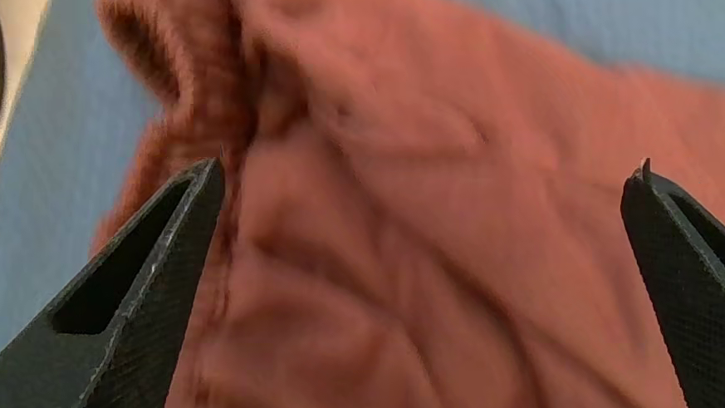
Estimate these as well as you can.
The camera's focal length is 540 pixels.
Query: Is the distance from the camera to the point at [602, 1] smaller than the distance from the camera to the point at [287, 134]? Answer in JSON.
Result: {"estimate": false}
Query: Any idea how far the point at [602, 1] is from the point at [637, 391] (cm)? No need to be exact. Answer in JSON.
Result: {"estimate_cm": 16}
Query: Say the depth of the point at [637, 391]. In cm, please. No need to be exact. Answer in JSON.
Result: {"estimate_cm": 16}
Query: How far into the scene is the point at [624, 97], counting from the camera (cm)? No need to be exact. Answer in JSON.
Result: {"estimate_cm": 20}
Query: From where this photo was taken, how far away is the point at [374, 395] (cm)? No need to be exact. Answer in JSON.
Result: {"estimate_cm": 17}
